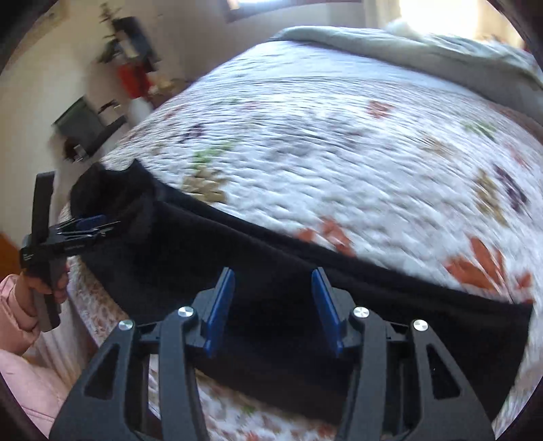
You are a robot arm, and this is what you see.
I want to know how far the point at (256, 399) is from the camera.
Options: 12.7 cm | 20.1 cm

12.7 cm

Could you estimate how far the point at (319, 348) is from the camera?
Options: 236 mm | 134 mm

134 mm

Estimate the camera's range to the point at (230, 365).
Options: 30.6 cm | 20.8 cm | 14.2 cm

14.2 cm

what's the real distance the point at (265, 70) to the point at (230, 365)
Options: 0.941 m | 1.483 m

0.941 m

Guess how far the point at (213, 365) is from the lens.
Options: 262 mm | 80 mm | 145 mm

145 mm

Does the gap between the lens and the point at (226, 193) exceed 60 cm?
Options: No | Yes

No

